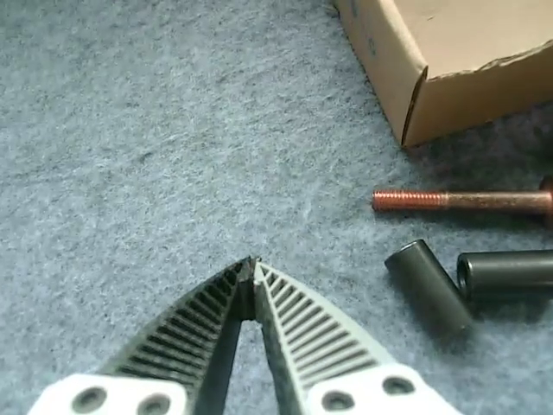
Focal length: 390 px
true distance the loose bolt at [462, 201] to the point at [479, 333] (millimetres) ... 50
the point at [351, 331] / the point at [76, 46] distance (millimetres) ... 240
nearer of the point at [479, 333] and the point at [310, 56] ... point at [479, 333]
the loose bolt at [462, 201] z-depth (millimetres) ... 155
